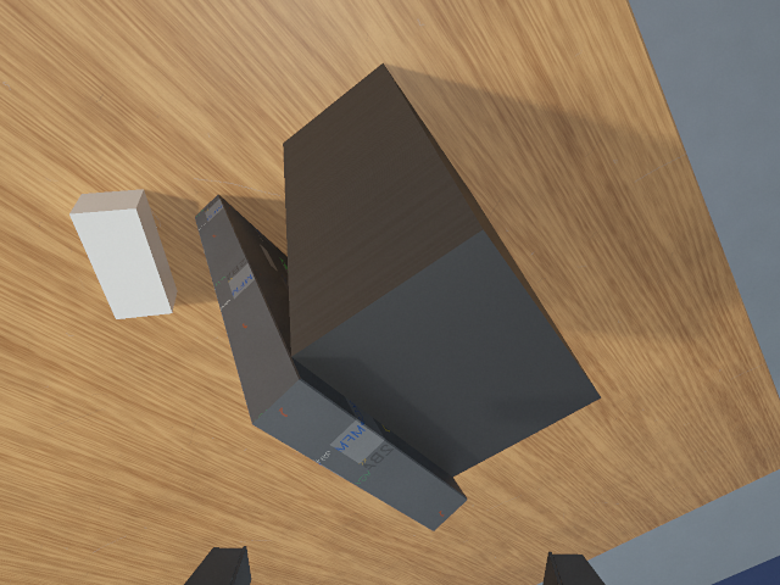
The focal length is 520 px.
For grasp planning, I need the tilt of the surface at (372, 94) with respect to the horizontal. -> about 90 deg
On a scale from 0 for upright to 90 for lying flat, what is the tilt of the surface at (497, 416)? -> about 90 deg
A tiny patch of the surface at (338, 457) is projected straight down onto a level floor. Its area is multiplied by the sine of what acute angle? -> about 74 deg
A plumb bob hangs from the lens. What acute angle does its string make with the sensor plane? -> about 50 deg
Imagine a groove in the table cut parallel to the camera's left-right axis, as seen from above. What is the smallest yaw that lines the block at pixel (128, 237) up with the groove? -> about 90 deg
